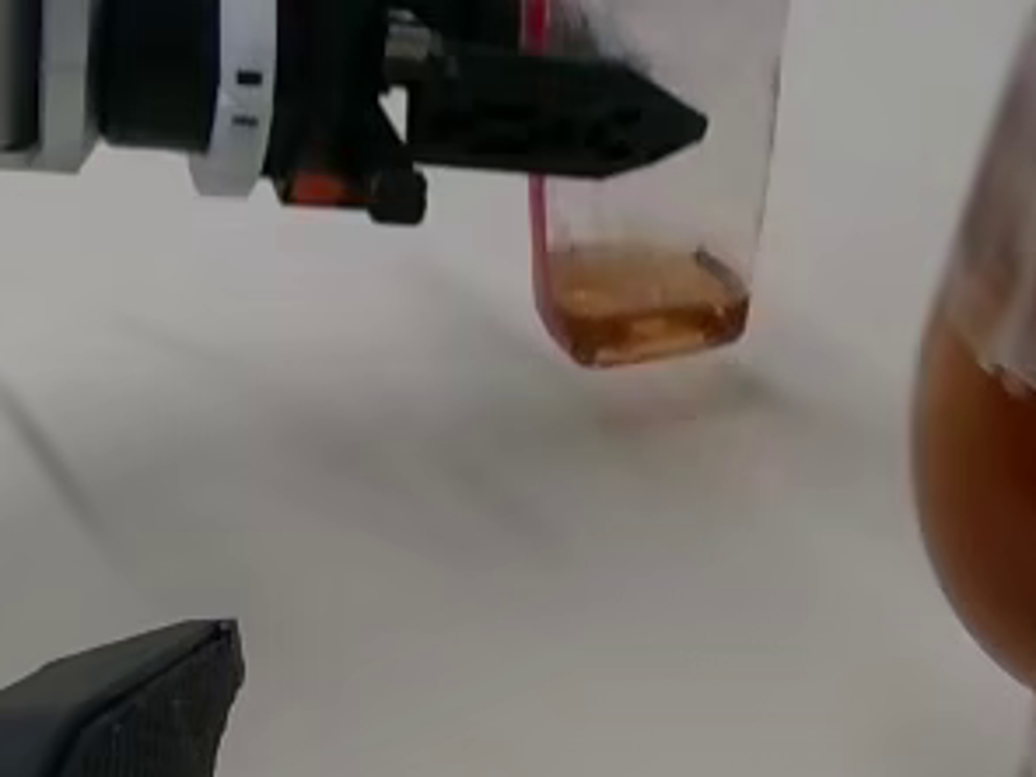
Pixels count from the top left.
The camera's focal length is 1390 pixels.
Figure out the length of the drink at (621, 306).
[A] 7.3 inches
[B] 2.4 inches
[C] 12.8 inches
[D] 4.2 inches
B
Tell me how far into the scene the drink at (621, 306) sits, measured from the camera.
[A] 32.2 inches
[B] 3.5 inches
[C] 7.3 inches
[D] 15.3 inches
D
